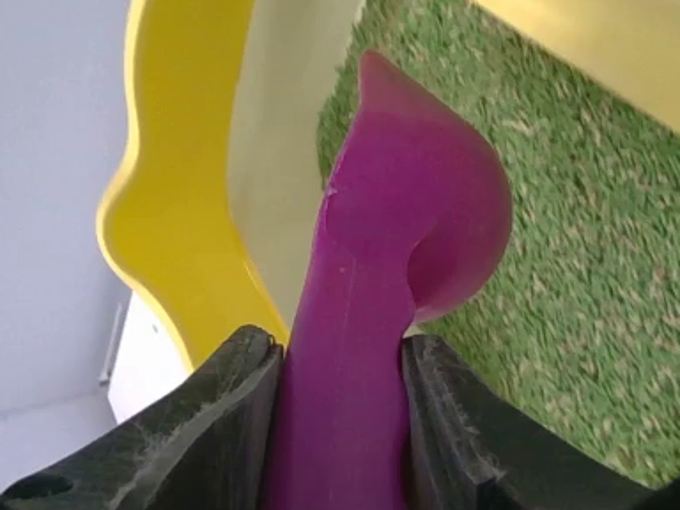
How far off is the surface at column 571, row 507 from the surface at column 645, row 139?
22.8 cm.
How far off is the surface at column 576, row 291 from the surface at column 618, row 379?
3.7 cm.
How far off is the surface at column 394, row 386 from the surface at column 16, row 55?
55.6 cm.
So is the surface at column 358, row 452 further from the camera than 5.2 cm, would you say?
Yes.
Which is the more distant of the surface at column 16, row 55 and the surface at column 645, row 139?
The surface at column 16, row 55.
